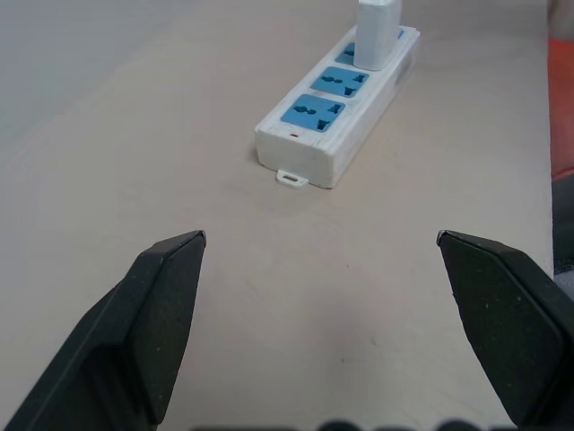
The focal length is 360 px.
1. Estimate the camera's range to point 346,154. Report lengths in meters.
0.224 meters
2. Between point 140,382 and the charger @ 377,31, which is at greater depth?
the charger @ 377,31
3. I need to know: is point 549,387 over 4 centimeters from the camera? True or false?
true
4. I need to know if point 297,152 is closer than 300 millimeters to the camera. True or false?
true
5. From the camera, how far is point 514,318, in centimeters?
6.9 centimeters
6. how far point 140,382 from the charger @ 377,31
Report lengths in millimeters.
236 millimeters
